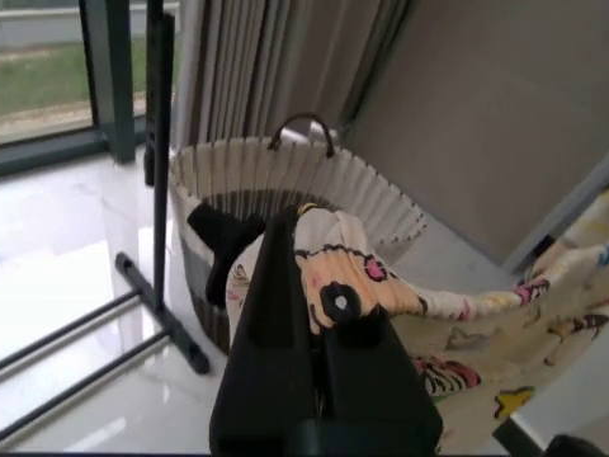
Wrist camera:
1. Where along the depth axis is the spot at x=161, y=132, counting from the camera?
668 mm.
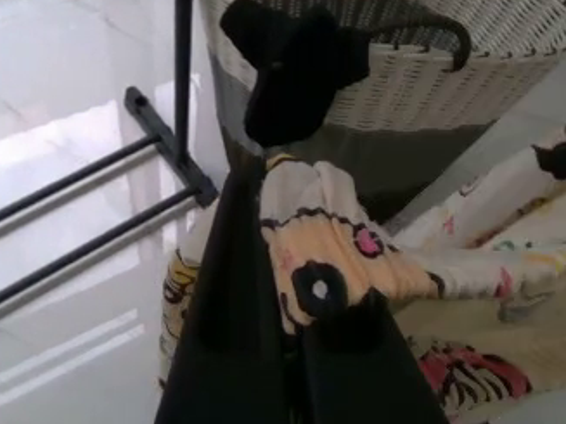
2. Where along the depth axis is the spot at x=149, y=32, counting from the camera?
1245 mm.
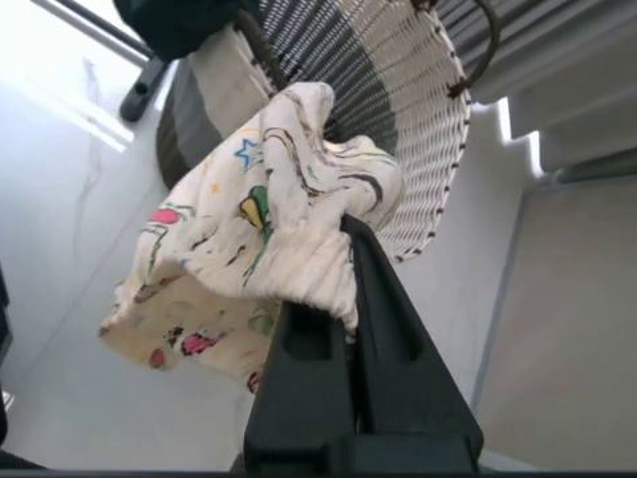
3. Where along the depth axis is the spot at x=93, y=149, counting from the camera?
778 mm.
